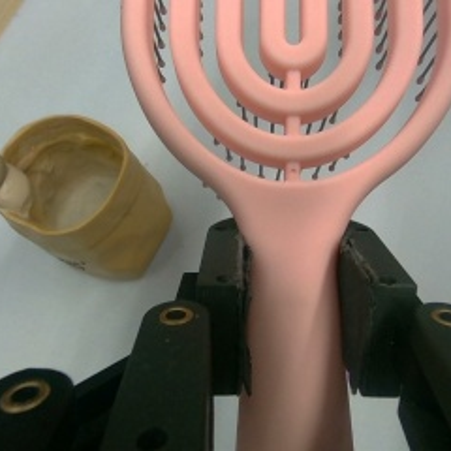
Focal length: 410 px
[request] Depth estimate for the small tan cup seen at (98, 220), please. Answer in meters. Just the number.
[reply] 0.192
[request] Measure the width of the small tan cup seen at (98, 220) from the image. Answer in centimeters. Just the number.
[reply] 6.8
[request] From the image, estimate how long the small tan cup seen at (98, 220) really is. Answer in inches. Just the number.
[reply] 3.8
